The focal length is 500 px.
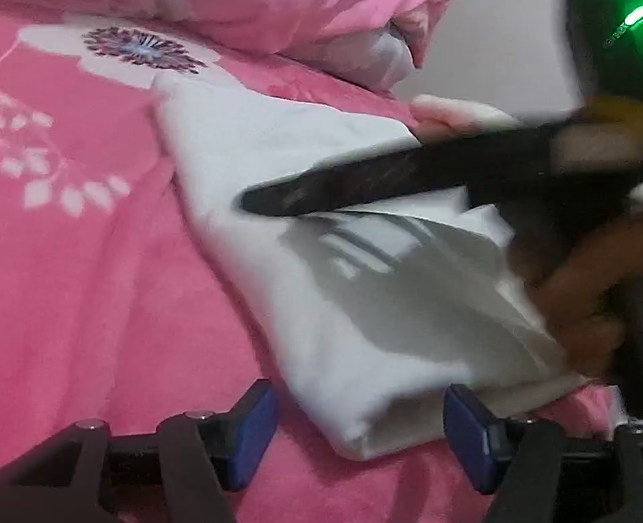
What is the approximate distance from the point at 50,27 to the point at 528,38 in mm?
1691

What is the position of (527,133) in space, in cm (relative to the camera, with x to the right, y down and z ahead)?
(6.6, -4.2, 15.0)

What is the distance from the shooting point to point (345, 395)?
14.8 centimetres

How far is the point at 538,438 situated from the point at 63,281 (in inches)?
5.89

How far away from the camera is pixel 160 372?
14.6 centimetres

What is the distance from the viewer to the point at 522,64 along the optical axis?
1630mm

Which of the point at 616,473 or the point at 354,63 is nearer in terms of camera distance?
the point at 616,473

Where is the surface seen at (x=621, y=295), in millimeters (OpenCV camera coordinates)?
(114, 13, 166)

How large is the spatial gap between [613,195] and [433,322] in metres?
0.081

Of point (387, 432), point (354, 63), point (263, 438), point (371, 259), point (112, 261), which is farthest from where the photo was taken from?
point (354, 63)

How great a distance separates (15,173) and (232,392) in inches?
5.58

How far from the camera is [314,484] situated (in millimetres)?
135

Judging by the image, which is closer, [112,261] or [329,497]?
[329,497]

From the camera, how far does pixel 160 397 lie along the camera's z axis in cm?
13.8

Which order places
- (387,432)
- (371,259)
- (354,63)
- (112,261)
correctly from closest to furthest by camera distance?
(387,432)
(112,261)
(371,259)
(354,63)

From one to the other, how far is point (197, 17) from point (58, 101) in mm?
361

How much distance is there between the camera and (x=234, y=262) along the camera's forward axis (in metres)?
0.196

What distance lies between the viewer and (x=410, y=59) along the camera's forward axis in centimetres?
95.7

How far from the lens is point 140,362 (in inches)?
5.72

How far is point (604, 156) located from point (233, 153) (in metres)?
0.193

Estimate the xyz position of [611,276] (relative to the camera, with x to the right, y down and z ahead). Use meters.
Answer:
(0.106, 0.005, 0.162)

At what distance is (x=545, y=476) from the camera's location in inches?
2.86

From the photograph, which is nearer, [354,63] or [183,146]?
[183,146]
